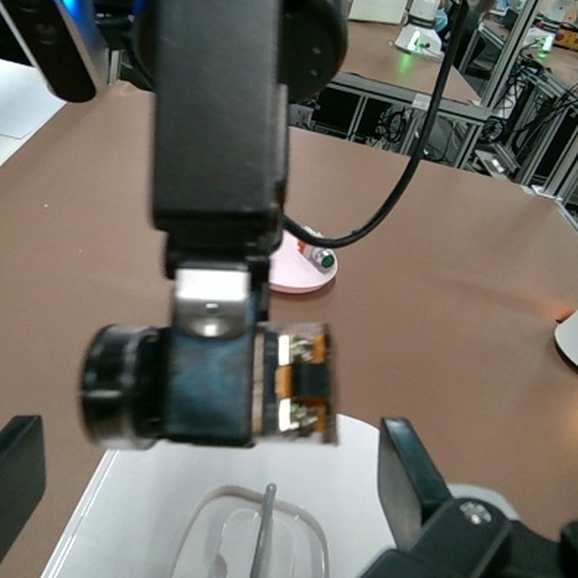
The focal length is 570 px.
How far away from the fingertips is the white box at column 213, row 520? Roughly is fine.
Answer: Around 0.25 metres
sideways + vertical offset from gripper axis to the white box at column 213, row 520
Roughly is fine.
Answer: 0.01 metres left, then 0.15 metres down
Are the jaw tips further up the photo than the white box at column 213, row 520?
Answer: Yes
